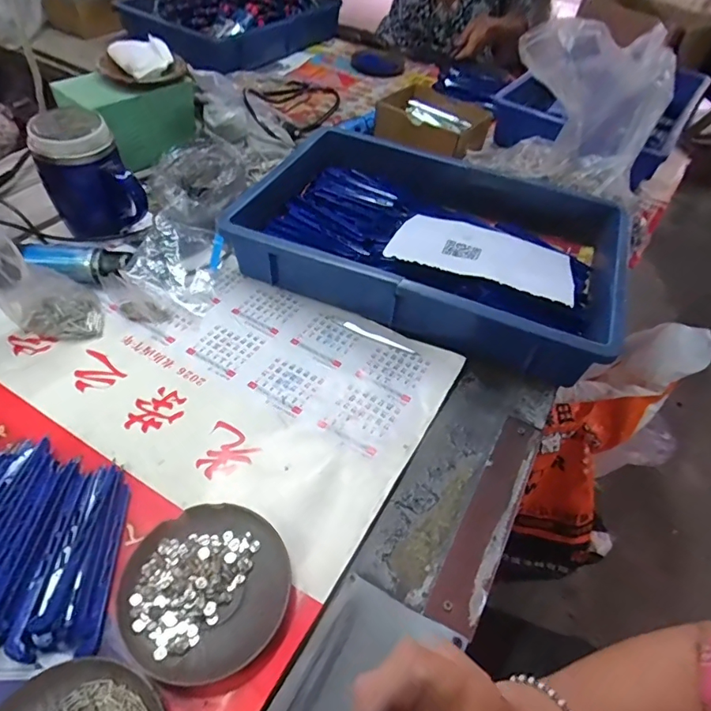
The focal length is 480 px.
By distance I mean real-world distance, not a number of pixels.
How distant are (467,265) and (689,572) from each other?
103.1 cm

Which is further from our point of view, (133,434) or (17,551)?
(133,434)

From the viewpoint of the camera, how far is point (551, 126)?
805 mm

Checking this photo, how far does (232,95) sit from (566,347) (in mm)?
601

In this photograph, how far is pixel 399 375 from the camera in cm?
49.4

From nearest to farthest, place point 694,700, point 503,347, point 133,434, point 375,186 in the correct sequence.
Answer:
point 694,700, point 133,434, point 503,347, point 375,186

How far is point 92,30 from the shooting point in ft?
3.28

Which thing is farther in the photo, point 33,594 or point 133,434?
point 133,434

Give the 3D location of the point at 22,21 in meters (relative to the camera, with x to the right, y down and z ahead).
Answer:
(-0.672, -0.673, 0.963)

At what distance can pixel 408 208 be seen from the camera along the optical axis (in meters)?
0.67

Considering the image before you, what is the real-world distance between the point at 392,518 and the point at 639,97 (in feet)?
1.93

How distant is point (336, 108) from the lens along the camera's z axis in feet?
2.89

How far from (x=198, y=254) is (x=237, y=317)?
0.10 metres

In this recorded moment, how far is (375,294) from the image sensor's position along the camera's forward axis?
49.8cm

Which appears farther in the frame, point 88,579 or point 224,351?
point 224,351

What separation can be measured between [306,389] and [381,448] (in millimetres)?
98

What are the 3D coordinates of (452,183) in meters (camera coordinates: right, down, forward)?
(0.137, -0.244, 0.678)

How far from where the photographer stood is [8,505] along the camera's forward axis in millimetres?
355

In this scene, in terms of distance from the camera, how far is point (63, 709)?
0.960 feet

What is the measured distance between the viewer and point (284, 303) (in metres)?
0.55

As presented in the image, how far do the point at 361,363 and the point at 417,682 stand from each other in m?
0.33

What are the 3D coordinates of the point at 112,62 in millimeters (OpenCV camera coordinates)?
(-330, -397, 648)

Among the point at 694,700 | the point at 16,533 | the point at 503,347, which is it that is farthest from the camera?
the point at 503,347
